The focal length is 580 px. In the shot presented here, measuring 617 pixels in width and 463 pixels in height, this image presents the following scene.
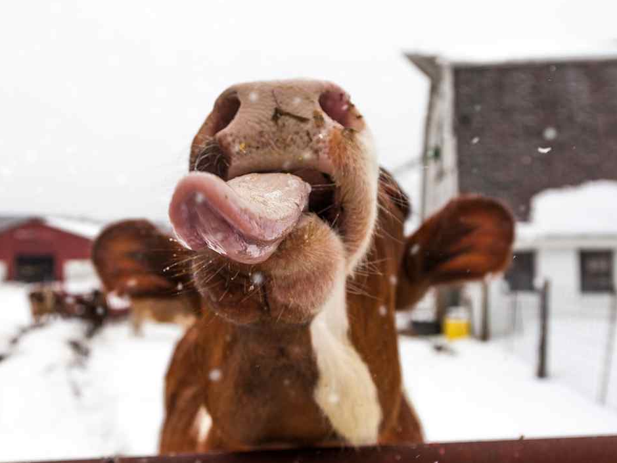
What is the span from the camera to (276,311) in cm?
113

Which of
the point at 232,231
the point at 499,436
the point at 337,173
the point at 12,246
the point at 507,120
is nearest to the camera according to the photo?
the point at 232,231

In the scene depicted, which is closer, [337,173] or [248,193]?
[248,193]

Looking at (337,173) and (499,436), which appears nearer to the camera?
(337,173)

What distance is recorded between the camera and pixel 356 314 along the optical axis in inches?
65.2

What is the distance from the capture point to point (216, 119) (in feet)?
3.59

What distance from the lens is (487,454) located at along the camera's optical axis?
1263mm

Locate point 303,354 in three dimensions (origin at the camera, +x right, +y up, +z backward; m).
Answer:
(-0.01, -0.28, -1.35)

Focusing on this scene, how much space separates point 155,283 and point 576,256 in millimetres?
14652

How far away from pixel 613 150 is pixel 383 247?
52.6 ft

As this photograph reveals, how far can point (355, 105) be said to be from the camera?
1.16m

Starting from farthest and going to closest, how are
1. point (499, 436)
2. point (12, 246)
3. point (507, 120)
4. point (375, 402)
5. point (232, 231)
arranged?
point (12, 246) > point (507, 120) > point (499, 436) > point (375, 402) > point (232, 231)

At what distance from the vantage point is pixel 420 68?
1245 centimetres

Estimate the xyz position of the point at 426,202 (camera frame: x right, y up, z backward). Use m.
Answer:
(3.61, 0.87, -18.12)

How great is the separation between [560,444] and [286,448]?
605 mm

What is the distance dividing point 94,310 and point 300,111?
16.5 m

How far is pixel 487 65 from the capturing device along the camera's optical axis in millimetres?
13441

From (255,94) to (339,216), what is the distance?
276 millimetres

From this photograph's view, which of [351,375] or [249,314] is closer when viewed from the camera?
[249,314]

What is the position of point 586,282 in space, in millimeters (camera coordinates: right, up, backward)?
(7027, -1294, -15135)

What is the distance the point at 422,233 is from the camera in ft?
7.35

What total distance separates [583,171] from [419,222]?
47.9 ft

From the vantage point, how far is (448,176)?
553 inches
